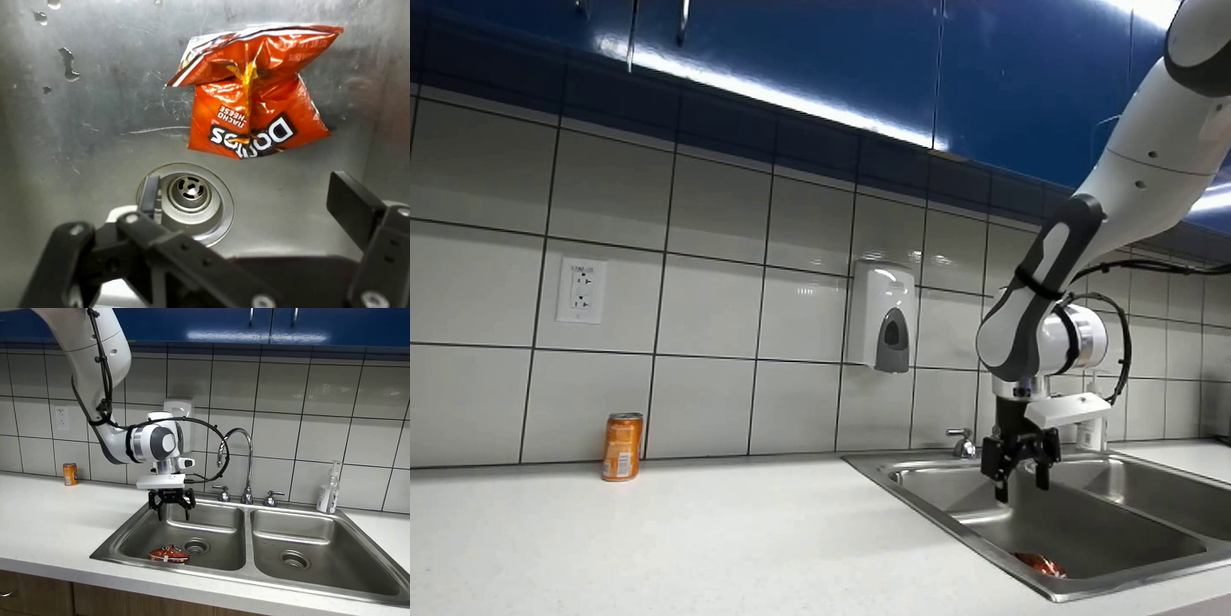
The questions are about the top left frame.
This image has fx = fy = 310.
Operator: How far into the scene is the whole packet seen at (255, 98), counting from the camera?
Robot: 0.253 m
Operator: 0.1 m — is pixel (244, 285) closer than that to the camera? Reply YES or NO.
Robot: YES
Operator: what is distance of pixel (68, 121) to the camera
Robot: 0.327 m
